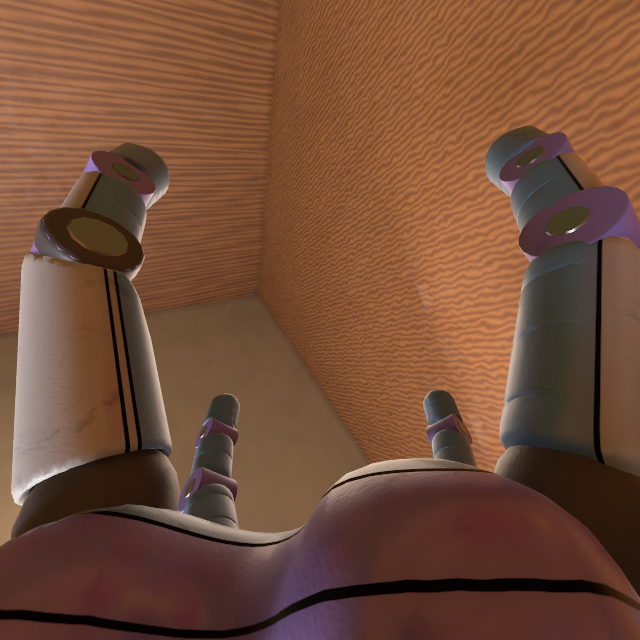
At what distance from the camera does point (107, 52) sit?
67.74 inches

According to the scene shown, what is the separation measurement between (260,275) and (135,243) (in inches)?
126.61

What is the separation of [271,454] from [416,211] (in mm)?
1728

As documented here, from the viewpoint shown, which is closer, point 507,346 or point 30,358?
point 30,358

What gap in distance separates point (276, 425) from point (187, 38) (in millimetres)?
2618

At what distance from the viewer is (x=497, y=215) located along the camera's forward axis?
41.88 inches

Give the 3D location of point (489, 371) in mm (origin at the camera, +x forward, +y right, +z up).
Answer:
(1200, 692, -210)

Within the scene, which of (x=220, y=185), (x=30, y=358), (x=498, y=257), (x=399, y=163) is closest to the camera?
(x=30, y=358)

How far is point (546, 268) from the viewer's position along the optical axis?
0.067 m

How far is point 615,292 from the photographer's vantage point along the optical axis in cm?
5.5

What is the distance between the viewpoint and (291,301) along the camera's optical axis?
266.5 cm

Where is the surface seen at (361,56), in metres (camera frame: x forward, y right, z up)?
(1.456, 0.206, 1.306)

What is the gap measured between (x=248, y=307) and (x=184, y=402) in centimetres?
128.3

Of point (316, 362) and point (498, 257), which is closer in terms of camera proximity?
point (498, 257)

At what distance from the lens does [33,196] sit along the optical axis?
6.350 ft

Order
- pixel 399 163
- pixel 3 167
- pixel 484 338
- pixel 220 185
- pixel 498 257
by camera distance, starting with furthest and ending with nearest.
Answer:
pixel 220 185, pixel 3 167, pixel 399 163, pixel 484 338, pixel 498 257

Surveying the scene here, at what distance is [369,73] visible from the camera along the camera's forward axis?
56.46 inches

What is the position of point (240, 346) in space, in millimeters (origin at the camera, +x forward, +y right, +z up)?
(2714, -734, -245)

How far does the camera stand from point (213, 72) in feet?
6.599

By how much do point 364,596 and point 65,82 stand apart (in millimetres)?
2649

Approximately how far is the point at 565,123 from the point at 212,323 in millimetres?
2759

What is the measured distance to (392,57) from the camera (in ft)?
4.294
